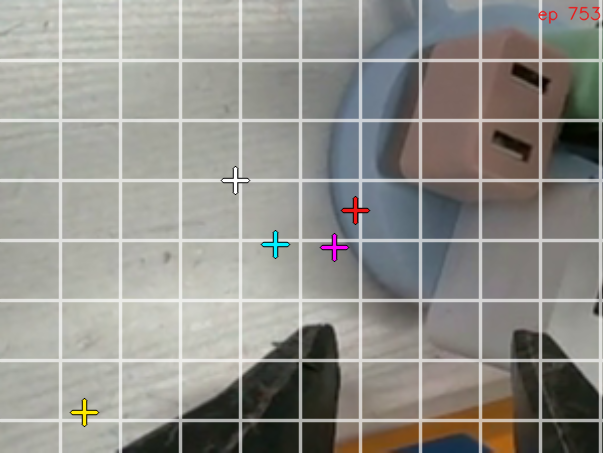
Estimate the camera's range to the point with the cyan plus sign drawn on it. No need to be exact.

28 centimeters

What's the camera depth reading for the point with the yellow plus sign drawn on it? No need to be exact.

26 centimeters

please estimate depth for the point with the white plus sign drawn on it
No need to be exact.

27 centimeters

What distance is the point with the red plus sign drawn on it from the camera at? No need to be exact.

28 centimeters

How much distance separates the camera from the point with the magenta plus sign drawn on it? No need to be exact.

29 centimeters

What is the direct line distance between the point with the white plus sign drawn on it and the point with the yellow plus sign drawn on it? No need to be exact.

8 centimeters

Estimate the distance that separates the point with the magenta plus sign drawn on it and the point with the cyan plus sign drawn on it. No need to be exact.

2 centimeters

